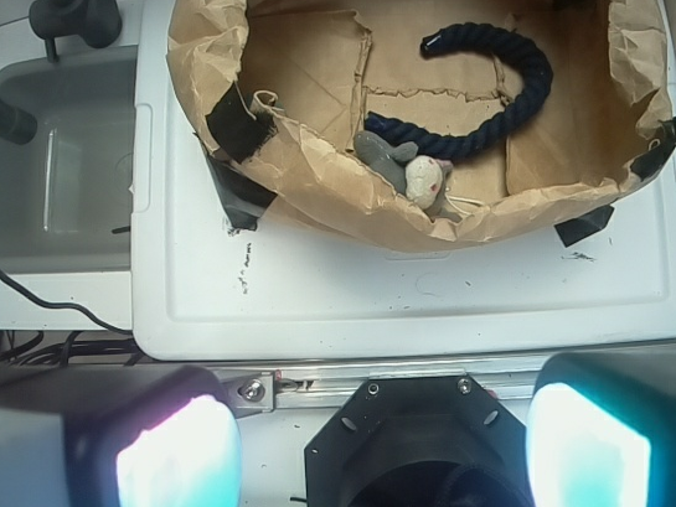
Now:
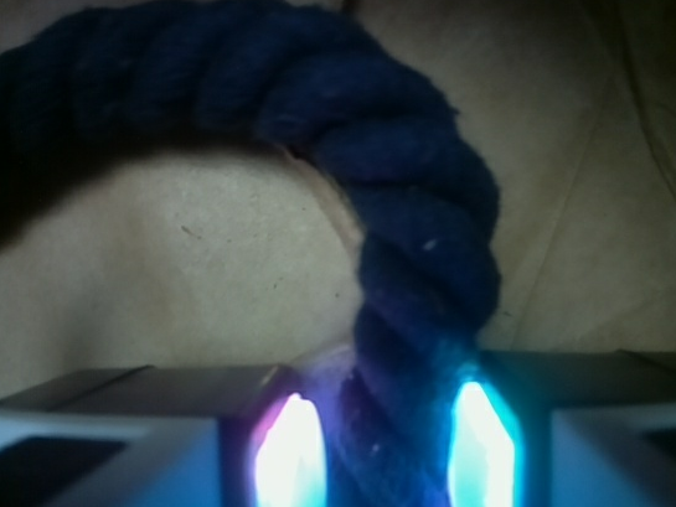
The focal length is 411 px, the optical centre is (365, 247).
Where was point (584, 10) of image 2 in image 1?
[563, 45]
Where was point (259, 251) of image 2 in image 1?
[479, 69]
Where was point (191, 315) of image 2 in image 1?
[461, 76]
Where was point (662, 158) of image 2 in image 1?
[569, 80]
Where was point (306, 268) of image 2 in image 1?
[487, 76]
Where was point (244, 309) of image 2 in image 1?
[472, 79]
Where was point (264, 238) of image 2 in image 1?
[481, 67]
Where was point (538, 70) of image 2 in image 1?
[549, 54]
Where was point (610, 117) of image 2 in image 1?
[560, 68]
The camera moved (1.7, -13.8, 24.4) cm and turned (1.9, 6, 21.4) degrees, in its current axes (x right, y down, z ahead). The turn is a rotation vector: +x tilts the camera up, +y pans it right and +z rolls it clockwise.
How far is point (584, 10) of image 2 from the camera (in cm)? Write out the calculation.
In image 1: (563, 45)
Lens distortion: too large to triangulate
Depth ≈ 6.2 cm
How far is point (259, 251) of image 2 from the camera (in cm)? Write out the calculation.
In image 1: (479, 69)
Lens distortion: small
With the camera's turn undone = (479, 69) rotated by (-1.9, -6, -21.4) degrees = (366, 67)
Parallax in y = 67 - 251 = -184 px
Pixels from centre = 67 - 247 = -180 px
Depth = (focal length * move down - pixels from centre * move ahead) / parallax = (411 * (-13.8) - (-180) * 24.4) / (-184) = (-5671.8 - (-4392)) / (-184) = -1279.8 / (-184) = 7.0 cm
